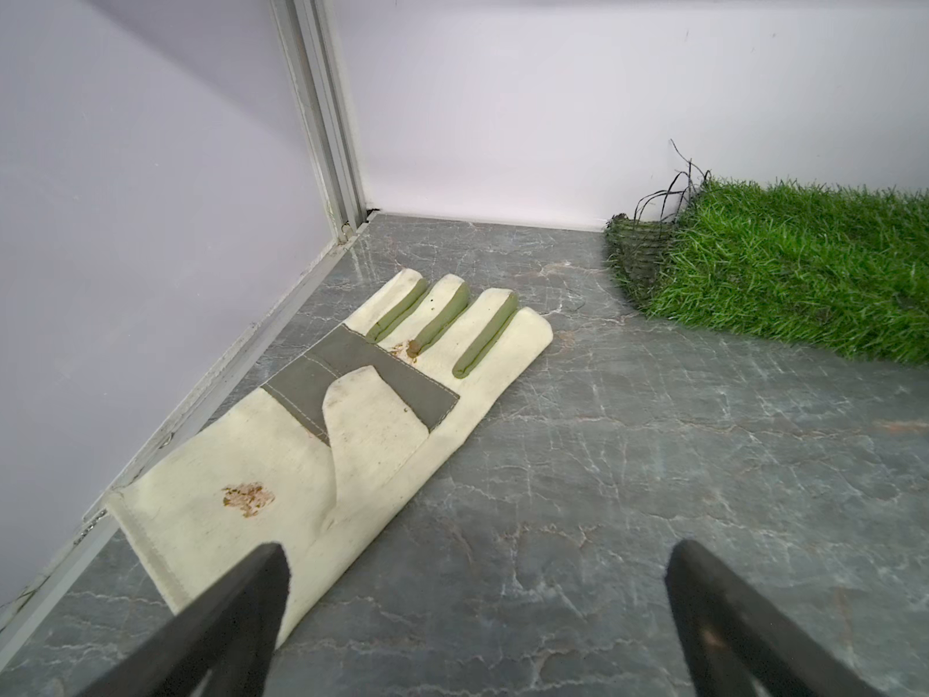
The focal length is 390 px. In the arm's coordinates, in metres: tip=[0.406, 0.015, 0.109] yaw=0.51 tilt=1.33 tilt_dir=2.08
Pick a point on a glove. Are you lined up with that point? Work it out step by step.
Glove: pixel (321, 453)
Going straight down, the gripper lands at: (474, 671)
Offset right in the image ≈ -0.085 m
Offset up in the image ≈ 0.093 m
Image right, in the arm's axes = (cos(yaw), sin(yaw)) = (cos(0.51), sin(0.51)) = (0.873, 0.488)
Image up, in the arm's axes = (-sin(yaw), cos(yaw)) = (-0.488, 0.873)
Move = offset right × image right + offset up × image up = -0.085 × (0.873, 0.488) + 0.093 × (-0.488, 0.873) = (-0.120, 0.040) m
Target = tip + move = (0.406, 0.015) + (-0.120, 0.040) = (0.286, 0.055) m
Distance to move = √((-0.120)² + 0.040²) = 0.126 m
Lined up (within 0.02 m)? 0.126 ≥ 0.02, so no
